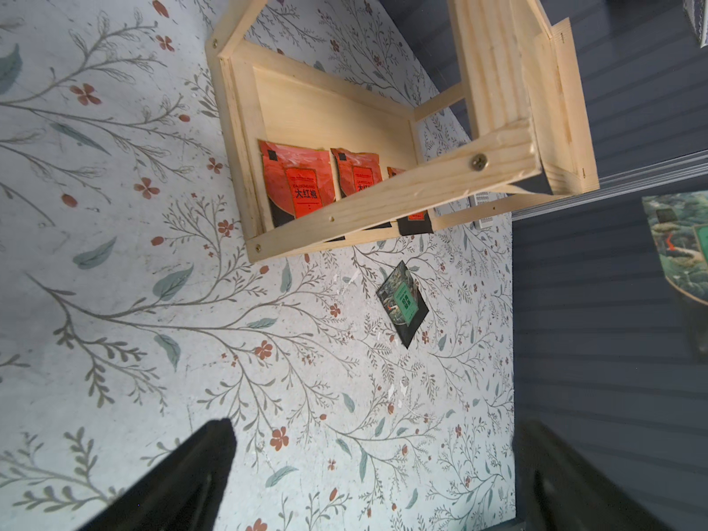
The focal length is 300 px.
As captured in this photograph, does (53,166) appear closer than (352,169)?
Yes

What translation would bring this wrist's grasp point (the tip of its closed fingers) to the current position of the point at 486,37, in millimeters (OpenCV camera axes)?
(46, -133, 17)

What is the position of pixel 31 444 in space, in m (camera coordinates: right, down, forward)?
(-0.174, 0.091, 0.170)

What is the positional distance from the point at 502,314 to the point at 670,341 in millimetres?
305

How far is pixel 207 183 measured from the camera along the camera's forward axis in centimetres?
25.3

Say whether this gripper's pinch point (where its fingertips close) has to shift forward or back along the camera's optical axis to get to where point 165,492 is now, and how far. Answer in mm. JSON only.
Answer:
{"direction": "back", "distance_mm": 26}

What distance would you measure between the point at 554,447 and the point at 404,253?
0.366m

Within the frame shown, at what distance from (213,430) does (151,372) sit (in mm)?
155

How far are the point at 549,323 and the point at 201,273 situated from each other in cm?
77.5

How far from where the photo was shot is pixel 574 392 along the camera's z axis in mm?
628

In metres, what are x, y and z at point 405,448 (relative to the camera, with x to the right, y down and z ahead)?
(0.068, 0.221, 0.378)

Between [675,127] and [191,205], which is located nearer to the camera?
[191,205]

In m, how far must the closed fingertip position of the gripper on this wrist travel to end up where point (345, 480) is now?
0.264

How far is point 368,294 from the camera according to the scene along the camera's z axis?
0.370 m

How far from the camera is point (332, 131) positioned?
0.332 metres

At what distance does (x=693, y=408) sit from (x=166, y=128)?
87.2 centimetres

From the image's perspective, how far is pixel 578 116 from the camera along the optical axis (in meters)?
0.318

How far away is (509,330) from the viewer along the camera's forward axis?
0.683m

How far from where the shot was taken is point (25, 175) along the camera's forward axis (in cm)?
18.2

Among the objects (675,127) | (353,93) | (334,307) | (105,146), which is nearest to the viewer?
(105,146)

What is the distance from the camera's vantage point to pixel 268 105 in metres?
0.279

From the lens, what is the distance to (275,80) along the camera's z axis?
288 millimetres

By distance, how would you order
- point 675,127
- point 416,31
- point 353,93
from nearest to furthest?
point 353,93
point 416,31
point 675,127

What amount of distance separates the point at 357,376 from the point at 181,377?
7.05 inches

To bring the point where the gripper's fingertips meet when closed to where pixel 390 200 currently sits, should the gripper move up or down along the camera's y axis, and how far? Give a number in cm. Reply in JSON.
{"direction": "up", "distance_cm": 8.2}

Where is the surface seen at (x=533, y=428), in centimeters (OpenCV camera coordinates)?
(5.2, 4.4, 8.2)
